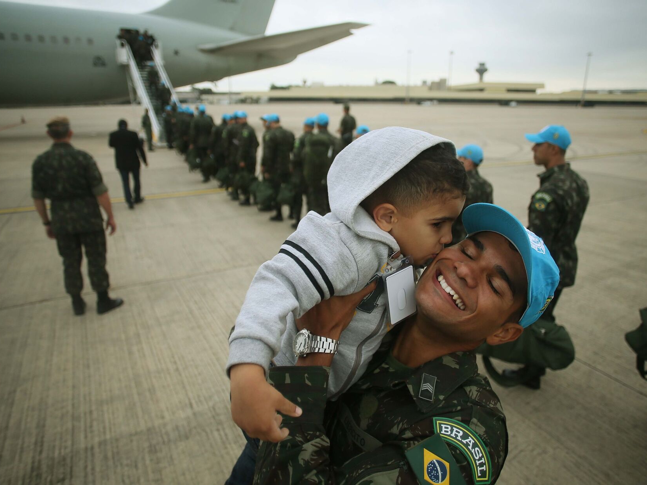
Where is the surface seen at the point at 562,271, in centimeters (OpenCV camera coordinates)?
(203, 25, 317)

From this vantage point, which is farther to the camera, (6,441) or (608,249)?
(608,249)

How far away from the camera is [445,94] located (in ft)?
217

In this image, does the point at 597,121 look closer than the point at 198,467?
No

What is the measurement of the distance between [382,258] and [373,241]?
0.06 m

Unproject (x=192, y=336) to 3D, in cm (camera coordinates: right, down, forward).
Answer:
(-125, 89, 363)

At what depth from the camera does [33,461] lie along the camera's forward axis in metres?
2.37

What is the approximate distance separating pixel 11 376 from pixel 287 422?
3.18m

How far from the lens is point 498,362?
342 cm

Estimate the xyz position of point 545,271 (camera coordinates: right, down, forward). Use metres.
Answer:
(0.66, 0.09, 1.12)

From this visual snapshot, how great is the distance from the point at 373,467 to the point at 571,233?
3.05 metres

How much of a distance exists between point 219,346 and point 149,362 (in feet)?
1.90

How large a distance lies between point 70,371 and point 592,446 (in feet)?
12.8

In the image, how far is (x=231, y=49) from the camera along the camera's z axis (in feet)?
69.9

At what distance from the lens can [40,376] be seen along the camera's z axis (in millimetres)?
3090

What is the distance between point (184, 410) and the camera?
9.06 feet

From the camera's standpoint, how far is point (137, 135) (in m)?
7.53

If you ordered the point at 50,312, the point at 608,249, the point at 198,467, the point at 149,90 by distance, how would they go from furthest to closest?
1. the point at 149,90
2. the point at 608,249
3. the point at 50,312
4. the point at 198,467

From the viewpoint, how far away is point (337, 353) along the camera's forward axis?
1203 millimetres

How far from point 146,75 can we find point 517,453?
70.9ft

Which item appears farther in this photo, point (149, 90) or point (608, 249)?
point (149, 90)

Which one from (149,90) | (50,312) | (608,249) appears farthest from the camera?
(149,90)

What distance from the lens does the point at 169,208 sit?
7665mm
